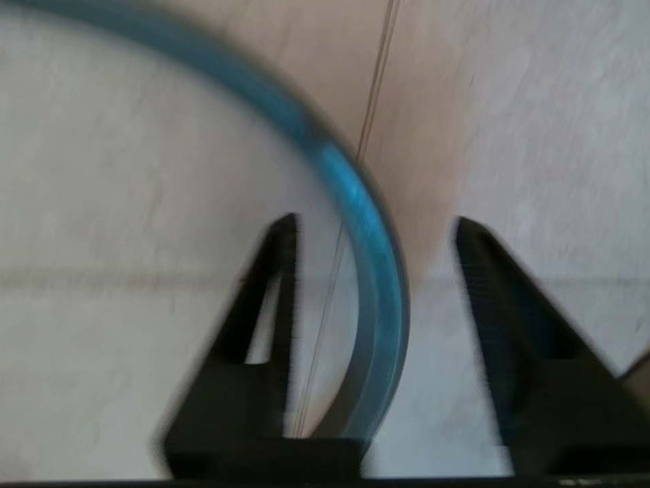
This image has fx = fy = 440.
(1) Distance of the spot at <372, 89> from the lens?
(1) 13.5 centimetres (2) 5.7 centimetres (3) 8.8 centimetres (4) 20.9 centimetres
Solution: 1
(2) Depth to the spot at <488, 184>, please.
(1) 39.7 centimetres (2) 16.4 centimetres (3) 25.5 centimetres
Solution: 2
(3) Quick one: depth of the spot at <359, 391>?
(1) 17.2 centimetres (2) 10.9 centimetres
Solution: 1
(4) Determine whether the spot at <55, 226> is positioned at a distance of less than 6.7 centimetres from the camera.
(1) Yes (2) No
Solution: 2
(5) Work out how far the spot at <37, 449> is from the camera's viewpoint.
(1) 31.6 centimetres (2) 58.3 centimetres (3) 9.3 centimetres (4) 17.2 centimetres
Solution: 4
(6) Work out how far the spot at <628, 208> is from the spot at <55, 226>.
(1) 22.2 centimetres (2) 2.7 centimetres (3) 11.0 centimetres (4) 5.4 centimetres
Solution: 1
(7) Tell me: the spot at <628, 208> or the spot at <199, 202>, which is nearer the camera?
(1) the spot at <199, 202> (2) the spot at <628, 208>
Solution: 1
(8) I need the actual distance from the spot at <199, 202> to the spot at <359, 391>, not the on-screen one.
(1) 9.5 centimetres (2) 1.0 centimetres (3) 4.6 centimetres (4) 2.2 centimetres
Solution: 1
